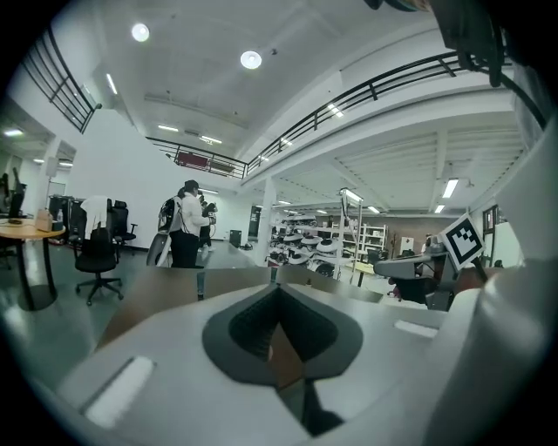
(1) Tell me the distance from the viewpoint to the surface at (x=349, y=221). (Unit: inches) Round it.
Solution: Somewhere near 65 in.
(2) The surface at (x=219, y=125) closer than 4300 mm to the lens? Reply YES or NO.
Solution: NO
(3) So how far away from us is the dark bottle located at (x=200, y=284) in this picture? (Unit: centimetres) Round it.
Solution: I'd estimate 46 cm.
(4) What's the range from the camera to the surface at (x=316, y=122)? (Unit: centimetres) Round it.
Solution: The camera is 228 cm from the surface at (x=316, y=122).
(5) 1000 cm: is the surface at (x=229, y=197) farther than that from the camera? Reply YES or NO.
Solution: NO
